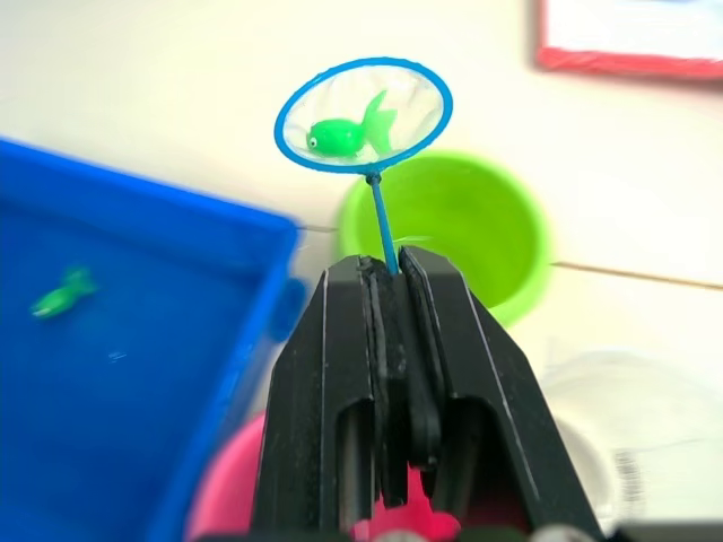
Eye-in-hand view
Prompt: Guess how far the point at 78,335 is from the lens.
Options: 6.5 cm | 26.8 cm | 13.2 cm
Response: 26.8 cm

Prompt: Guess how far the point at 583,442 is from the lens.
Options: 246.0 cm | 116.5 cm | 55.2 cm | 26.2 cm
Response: 26.2 cm

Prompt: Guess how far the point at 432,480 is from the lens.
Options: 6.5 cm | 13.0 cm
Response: 6.5 cm

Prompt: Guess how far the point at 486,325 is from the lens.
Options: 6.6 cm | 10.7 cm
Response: 6.6 cm

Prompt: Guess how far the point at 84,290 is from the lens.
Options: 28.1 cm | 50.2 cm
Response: 28.1 cm

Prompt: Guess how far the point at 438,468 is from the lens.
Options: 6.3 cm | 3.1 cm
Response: 6.3 cm

